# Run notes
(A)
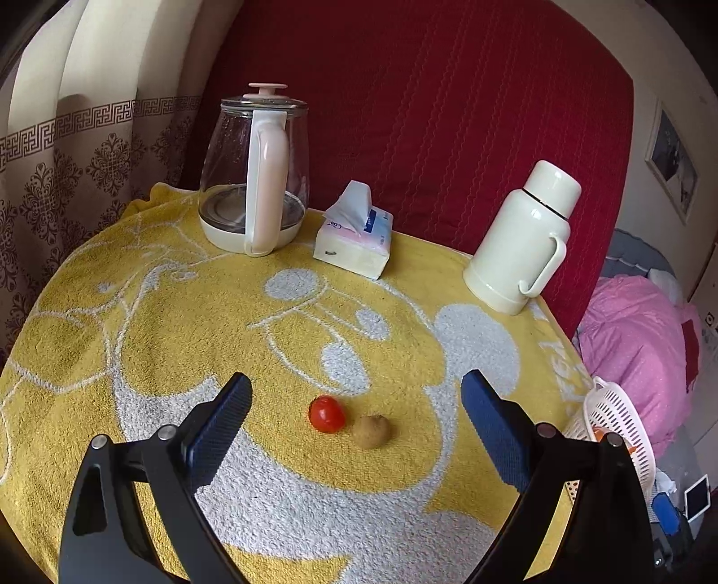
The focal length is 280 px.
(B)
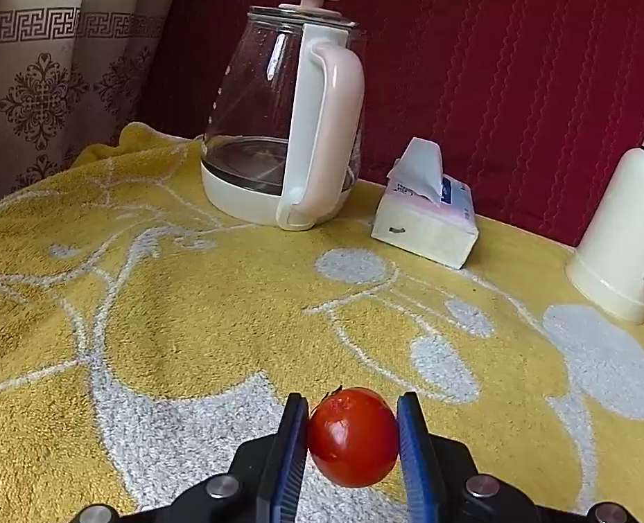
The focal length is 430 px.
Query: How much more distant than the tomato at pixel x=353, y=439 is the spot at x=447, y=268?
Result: 10.7 in
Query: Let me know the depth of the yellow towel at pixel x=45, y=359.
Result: 7.1 in
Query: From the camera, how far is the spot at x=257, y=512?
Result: 2.9 in
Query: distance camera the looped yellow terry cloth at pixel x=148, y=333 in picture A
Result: 7.5 in
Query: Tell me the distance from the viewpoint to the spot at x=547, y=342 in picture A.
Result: 14.9 in
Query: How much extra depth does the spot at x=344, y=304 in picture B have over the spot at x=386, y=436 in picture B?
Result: 6.7 in
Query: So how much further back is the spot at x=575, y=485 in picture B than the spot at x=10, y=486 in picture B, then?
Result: 2.6 in
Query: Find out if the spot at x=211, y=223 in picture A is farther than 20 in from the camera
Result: no
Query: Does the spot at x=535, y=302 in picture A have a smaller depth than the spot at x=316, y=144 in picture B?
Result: no
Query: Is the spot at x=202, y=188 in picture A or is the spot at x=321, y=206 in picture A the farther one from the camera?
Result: the spot at x=321, y=206 in picture A
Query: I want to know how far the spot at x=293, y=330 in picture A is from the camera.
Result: 9.9 in
